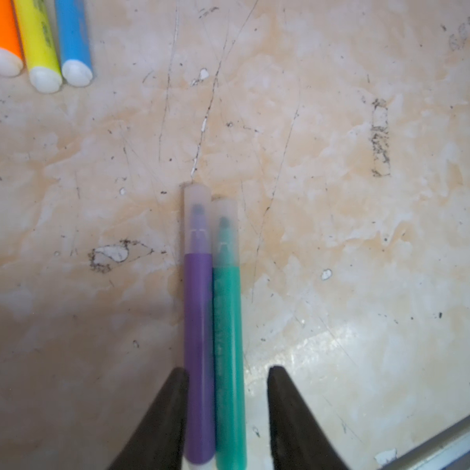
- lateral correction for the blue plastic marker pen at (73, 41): left
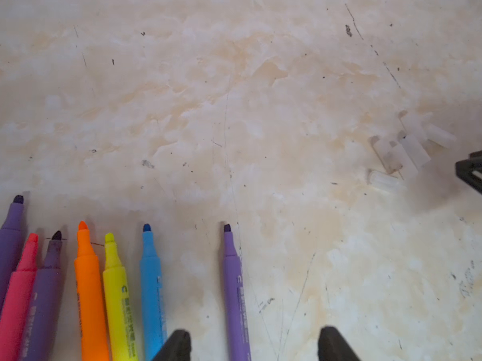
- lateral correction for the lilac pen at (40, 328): left
